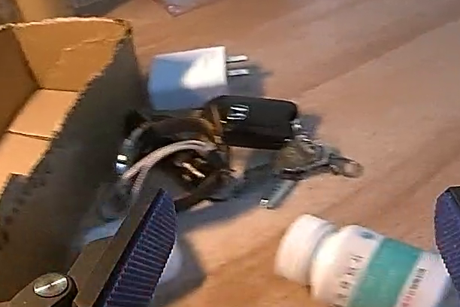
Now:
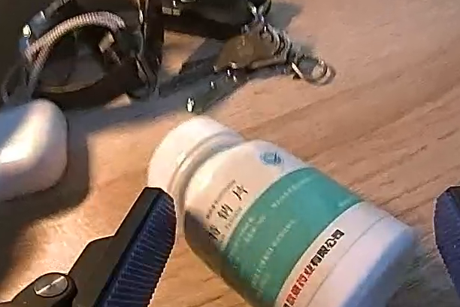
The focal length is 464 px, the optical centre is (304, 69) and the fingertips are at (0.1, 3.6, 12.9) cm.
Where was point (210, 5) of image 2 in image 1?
[258, 123]
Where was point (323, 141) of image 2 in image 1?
[366, 218]
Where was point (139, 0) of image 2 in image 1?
[211, 125]
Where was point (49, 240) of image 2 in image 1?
out of view
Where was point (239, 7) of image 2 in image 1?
[282, 124]
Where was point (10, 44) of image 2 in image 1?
[102, 166]
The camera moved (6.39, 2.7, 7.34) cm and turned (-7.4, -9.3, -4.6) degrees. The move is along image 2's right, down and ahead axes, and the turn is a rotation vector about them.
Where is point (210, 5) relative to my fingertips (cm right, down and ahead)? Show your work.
In image 1: (258, 123)
Lens distortion: small
Without the rotation = (258, 123) rotated by (7.4, 9.3, 4.6) degrees = (332, 62)
Shift in x = 332 - 210 = 122 px
Pixels from centre = 332 - 304 = 28 px
Depth = (focal length * move right - pixels from centre * move ahead) / shift = (464 * 6.39 - 28 * 7.34) / 122 = (2964.96 - 205.52) / 122 = 2759.44 / 122 = 22.6 cm
Right of the camera = (x - centre x) * depth / focal length = (210 - 304) * 22.6 / 464 = -4.6 cm
Down from the camera = (y - centre y) * depth / focal length = (5 - 69) * 22.6 / 464 = -3.1 cm
Offset = (right, down, depth) - fingertips = (-4.6, -3.1, 22.6) - (0.1, 3.6, 12.9) = (-4.7, -6.7, 9.7) cm
Between the fingers? no
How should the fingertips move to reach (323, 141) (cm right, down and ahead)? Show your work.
In image 1: (366, 218)
Lens distortion: small
Without the rotation = (366, 218) rotated by (7.4, 9.3, 4.6) degrees = (432, 165)
Shift in x = 432 - 323 = 109 px
Pixels from centre = 432 - 304 = 128 px
Depth = (focal length * move right - pixels from centre * move ahead) / shift = (464 * 6.39 - 128 * 7.34) / 109 = (2964.96 - 939.52) / 109 = 2025.44 / 109 = 18.6 cm
Right of the camera = (x - centre x) * depth / focal length = (323 - 304) * 18.6 / 464 = 0.8 cm
Down from the camera = (y - centre y) * depth / focal length = (141 - 69) * 18.6 / 464 = 2.9 cm
Offset = (right, down, depth) - fingertips = (0.8, 2.9, 18.6) - (0.1, 3.6, 12.9) = (0.7, -0.7, 5.7) cm
Between the fingers? no
